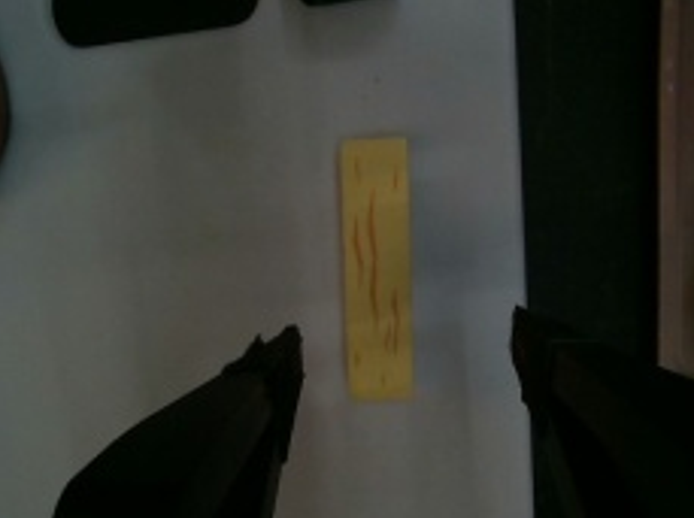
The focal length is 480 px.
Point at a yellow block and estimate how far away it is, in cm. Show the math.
Position in the image: (377, 274)
Edge pixels: (343, 268), (410, 268)
Apparent size = 410 − 343 = 67 px
Actual size ≈ 2.8 cm
Distance from the camera = focal length × actual size / apparent size = 480 × 2.8 / 67 = 20.1 cm
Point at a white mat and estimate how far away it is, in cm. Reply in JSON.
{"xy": [177, 231], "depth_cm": 20.1}
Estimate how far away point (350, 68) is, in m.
0.197
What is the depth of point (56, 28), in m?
0.193
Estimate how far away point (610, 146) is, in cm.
20.3
